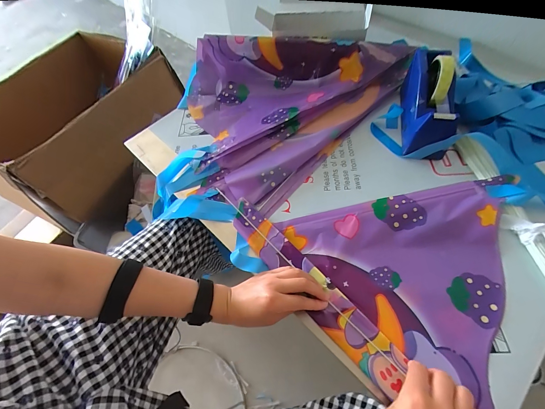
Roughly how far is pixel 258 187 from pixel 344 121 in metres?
0.23

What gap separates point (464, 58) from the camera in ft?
2.10

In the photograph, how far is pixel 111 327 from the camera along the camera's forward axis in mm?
356

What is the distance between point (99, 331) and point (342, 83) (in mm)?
595

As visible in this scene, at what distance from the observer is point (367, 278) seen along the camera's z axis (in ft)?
1.30

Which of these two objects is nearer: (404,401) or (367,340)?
(404,401)

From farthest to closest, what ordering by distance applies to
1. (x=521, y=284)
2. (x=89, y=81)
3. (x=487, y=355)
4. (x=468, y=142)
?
(x=89, y=81)
(x=468, y=142)
(x=521, y=284)
(x=487, y=355)

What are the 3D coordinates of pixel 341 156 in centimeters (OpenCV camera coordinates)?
(13.5, -9.3, 51.4)

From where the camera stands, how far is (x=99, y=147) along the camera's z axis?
3.069 feet

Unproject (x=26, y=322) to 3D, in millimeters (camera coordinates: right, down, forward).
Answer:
(-318, 152, 341)

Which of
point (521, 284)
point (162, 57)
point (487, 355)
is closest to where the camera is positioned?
point (487, 355)

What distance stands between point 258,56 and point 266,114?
138 millimetres

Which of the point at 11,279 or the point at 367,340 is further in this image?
the point at 367,340

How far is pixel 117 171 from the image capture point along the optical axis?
96.7 centimetres

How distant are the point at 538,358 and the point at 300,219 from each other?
354mm

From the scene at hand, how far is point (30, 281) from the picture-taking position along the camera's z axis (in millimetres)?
255

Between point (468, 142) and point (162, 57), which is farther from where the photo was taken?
point (162, 57)

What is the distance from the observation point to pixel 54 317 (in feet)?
1.15

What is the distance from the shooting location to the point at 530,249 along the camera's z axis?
39.6cm

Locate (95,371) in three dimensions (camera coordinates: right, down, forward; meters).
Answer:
(-0.213, 0.201, 0.318)

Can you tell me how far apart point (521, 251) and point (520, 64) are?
0.69 meters

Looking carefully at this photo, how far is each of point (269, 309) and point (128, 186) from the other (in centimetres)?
83.7

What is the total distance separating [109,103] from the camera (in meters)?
0.90
